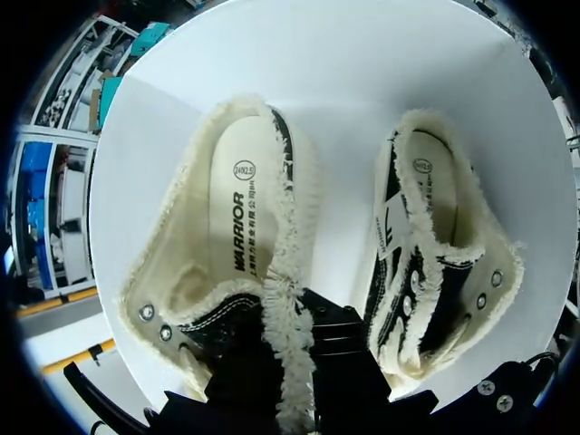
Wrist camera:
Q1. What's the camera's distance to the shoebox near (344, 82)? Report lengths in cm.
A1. Estimated at 13.7 centimetres.

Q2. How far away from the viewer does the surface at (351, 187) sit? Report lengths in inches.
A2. It's 6.5 inches away.

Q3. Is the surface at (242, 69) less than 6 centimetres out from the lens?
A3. No.

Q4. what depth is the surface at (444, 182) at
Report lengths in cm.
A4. The depth is 12.0 centimetres.

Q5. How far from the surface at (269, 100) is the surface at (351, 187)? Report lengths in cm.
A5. Looks like 12.8 centimetres.

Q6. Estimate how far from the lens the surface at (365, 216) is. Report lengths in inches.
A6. 6.4 inches, roughly.

